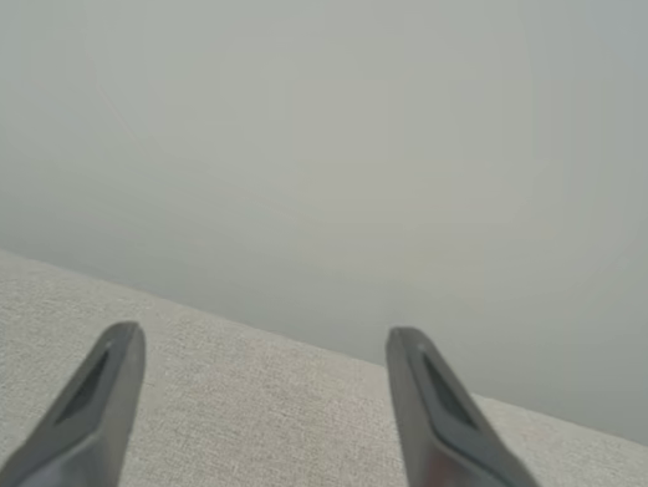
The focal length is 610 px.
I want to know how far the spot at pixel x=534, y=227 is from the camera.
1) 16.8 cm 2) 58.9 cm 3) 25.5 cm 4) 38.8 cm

2

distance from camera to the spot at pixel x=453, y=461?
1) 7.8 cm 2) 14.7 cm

1

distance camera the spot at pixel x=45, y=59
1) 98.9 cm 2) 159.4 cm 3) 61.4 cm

3

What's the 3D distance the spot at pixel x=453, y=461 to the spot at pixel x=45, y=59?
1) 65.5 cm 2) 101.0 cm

1

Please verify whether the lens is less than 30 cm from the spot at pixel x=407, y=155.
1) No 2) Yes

1

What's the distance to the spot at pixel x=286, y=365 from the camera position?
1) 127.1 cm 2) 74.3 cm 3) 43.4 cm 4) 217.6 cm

3

